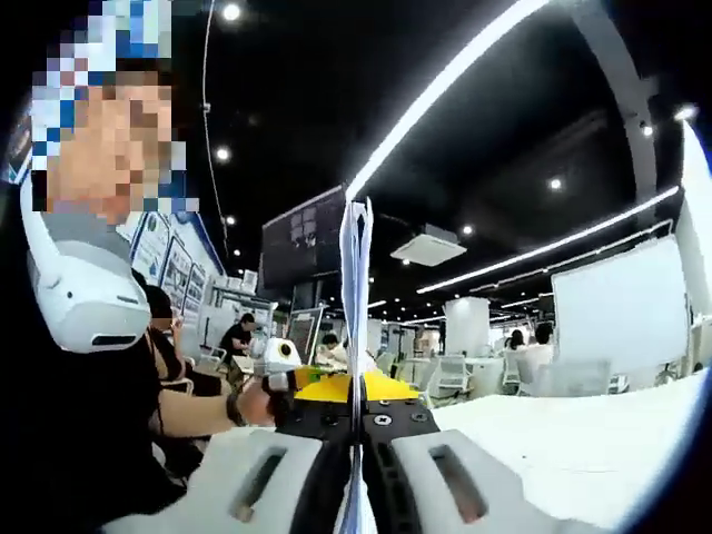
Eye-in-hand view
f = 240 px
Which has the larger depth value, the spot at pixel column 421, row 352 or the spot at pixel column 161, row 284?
spot at pixel column 421, row 352
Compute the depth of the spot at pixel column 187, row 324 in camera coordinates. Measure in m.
2.83
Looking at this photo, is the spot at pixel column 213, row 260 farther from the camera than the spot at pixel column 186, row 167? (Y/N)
Y
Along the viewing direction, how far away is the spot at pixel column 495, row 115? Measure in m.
1.60
